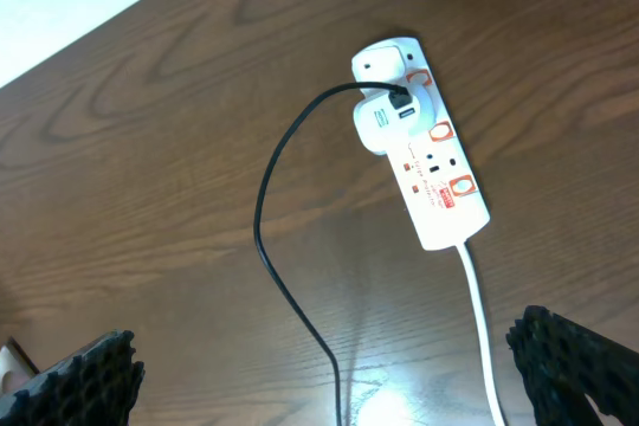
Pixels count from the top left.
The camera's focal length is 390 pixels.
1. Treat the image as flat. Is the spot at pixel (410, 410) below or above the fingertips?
The spot at pixel (410, 410) appears below the fingertips in the image.
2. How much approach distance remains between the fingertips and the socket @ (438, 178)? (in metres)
0.264 metres or so.
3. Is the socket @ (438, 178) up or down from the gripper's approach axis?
Go down.
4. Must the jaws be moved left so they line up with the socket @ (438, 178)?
no
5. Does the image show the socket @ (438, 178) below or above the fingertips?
The socket @ (438, 178) appears above the fingertips in the image.
